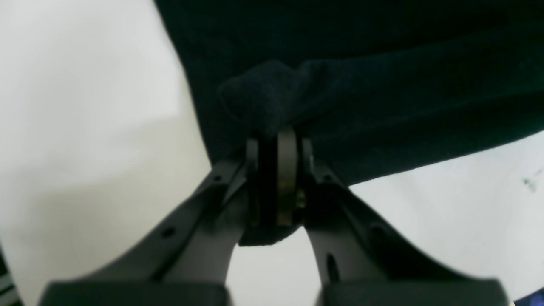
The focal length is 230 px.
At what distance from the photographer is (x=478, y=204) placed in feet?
0.56

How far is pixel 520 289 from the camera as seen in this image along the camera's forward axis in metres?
0.17

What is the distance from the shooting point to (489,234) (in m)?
0.17

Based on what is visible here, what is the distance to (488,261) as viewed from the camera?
175mm

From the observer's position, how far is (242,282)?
0.23 metres

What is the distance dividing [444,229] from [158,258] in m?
0.21

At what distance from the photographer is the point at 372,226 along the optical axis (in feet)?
0.21

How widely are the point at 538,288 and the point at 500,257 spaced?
0.119 feet

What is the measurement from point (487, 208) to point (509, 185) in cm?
2.2

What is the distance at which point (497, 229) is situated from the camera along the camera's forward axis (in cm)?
17.1

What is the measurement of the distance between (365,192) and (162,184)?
182mm

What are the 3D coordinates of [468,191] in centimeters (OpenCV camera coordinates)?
(14.5, 2.7, 17.3)

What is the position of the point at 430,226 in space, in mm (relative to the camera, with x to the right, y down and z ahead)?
(122, 56, 182)

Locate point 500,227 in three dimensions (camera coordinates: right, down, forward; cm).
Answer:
(16.8, 5.4, 17.1)

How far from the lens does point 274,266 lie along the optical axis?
21.7 centimetres

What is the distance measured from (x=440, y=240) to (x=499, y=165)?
0.07 meters

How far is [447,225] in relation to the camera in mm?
179

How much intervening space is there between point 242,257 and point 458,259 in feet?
0.60
